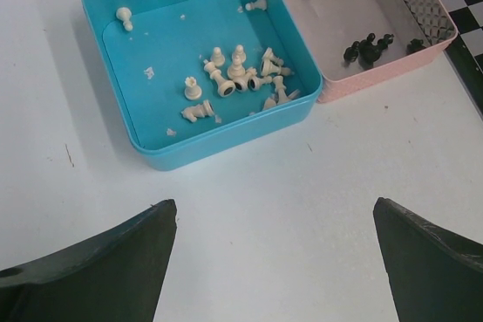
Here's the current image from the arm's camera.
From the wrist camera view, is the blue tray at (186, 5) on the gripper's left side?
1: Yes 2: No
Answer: 1: Yes
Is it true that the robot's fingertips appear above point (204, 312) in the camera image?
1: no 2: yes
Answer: 2: yes
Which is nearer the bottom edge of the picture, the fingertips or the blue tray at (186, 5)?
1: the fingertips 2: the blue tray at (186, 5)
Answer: 1: the fingertips
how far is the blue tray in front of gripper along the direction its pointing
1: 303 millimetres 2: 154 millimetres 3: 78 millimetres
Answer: 1: 303 millimetres
